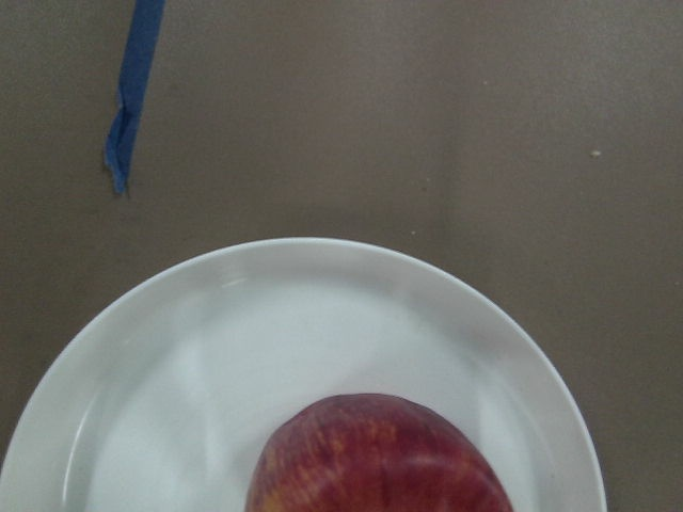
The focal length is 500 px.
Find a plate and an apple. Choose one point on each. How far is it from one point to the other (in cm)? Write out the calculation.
Plate: pixel (153, 415), depth: about 16.5 cm
Apple: pixel (366, 452), depth: about 11.3 cm
Gap across the image: about 6.9 cm
Depth gap = 16.5 - 11.3 = 5.2 cm
Total distance = sqrt(gap across the image^2 + depth gap^2) = sqrt(6.9^2 + 5.2^2) = 8.6 cm
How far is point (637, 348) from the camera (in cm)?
17.4
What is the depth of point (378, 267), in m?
0.157
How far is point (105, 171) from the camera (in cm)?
17.1
